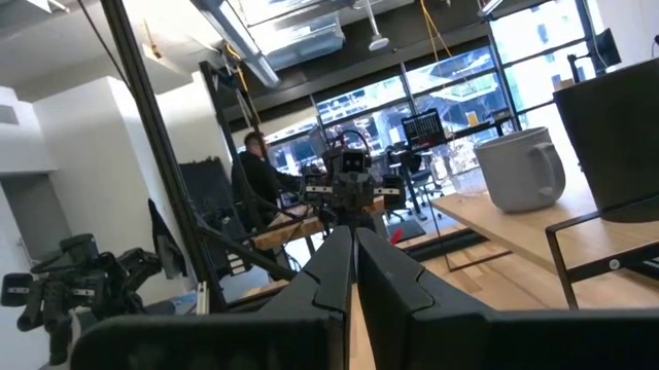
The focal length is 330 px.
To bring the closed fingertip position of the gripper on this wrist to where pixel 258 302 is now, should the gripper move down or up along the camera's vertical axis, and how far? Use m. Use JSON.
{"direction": "down", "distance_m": 0.259}

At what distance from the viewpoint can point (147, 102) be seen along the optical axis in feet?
2.283

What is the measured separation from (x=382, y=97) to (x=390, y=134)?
0.449 metres

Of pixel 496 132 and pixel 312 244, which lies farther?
pixel 496 132

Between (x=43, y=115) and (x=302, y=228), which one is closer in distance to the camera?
(x=302, y=228)

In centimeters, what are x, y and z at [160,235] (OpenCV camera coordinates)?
(-172.4, 52.3, 342.6)

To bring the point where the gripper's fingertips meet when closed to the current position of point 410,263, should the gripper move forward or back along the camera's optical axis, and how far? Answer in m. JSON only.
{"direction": "back", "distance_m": 0.029}

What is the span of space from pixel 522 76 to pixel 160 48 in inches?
151.53

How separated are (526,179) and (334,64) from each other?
386.2cm

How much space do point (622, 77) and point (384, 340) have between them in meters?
0.320

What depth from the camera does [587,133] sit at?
0.946 feet

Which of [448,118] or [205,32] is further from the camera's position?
[448,118]

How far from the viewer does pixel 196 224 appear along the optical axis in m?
0.753

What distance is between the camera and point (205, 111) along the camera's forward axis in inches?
145.49

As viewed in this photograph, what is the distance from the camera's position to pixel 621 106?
272mm

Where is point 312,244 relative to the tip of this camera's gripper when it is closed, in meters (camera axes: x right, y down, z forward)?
(-0.096, 0.296, 1.677)

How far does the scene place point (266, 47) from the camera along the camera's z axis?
3.549 metres

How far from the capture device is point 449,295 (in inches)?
2.57

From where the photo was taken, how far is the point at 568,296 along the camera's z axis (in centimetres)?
25.2

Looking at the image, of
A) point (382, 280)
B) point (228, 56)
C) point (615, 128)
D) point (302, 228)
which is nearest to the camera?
point (382, 280)

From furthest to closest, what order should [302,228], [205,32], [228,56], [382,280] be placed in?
1. [228,56]
2. [205,32]
3. [302,228]
4. [382,280]

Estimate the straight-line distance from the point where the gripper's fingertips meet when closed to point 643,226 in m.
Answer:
0.297

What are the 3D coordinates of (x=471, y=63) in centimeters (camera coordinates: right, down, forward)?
(165.5, -141.5, 388.8)

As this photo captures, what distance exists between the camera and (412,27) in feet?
12.746

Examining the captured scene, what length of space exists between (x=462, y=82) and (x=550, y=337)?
169.65 inches

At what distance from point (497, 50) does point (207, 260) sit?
4.123 metres

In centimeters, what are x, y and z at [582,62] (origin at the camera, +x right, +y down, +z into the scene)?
(285.5, -138.2, 374.4)
